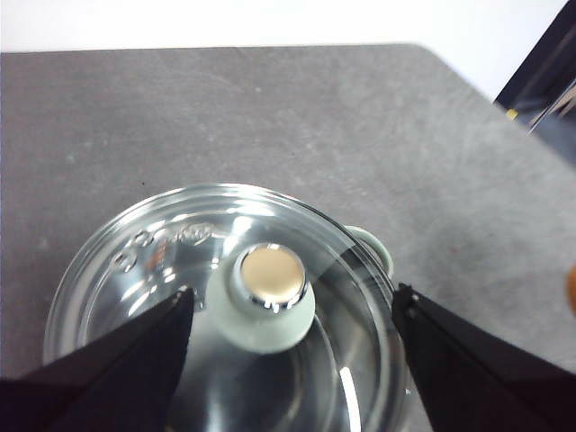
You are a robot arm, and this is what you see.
Seen from the camera, which is farther off, the lid at (226,298) or the point at (499,381)? Tell me briefly. -> I'd go with the lid at (226,298).
Kindly provide the distance between the lid at (226,298) and the point at (499,381). Tell me briefly. -> Around 19.0 cm, point to point.
Estimate the distance between the camera and the point at (420,220). Tell me briefly. -> The point at (420,220) sits about 60.4 cm away.
Does the point at (364,273) appear deeper in the image than the point at (238,34)? -> No
Along the viewing direction, how far away is the point at (518,139)? Tell me briefly. -> 86.1 cm from the camera.
